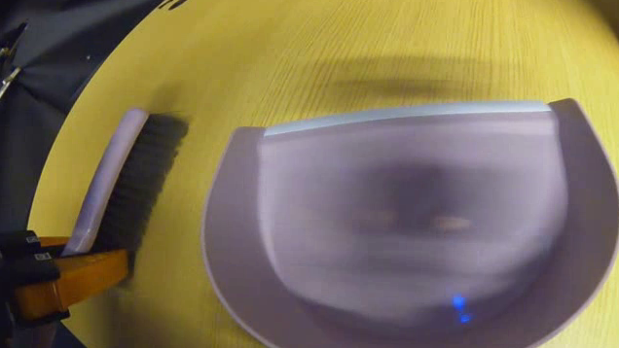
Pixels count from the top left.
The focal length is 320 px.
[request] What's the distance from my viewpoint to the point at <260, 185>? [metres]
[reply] Its depth is about 0.188 m.
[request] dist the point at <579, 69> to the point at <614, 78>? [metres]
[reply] Best guess: 0.033 m.
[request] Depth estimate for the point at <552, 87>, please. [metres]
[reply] It's about 0.168 m away.
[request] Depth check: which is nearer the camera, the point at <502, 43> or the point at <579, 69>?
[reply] Pretty sure it's the point at <579, 69>.
